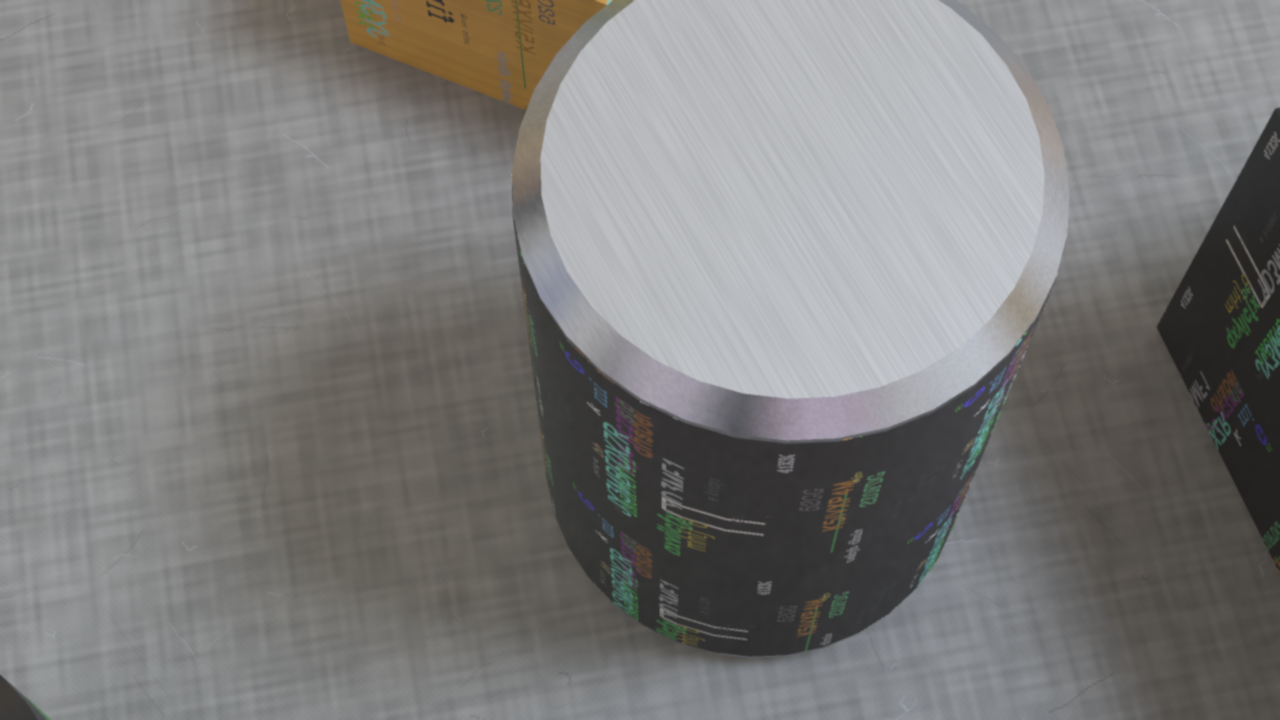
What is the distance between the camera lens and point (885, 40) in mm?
278

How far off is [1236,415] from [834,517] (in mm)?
104

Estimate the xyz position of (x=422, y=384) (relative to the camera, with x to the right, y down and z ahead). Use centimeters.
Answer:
(-4.0, 0.4, 37.8)

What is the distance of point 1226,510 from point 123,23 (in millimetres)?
231

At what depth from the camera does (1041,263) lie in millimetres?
266

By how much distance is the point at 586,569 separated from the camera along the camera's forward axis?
0.35 metres

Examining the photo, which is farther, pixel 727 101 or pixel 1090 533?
pixel 1090 533

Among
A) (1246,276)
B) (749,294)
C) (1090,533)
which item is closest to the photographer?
(749,294)

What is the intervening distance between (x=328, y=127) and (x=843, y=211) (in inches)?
6.29

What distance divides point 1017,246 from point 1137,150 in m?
0.14

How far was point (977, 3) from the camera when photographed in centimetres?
41.0

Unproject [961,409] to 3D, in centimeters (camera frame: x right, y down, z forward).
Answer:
(4.2, 0.6, 26.9)

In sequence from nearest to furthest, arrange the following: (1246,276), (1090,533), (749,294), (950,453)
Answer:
1. (749,294)
2. (950,453)
3. (1246,276)
4. (1090,533)

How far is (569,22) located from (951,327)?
12.7 centimetres

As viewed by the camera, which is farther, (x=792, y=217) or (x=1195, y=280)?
(x=1195, y=280)

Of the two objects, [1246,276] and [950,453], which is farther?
[1246,276]

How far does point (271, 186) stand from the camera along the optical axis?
394 mm

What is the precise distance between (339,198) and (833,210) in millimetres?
150

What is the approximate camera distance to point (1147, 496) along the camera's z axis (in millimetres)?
368

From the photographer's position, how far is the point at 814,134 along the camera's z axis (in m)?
0.27

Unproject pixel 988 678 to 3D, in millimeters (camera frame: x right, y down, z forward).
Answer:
(60, 55, 355)

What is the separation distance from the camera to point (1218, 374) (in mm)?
360

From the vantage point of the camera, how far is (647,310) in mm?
262
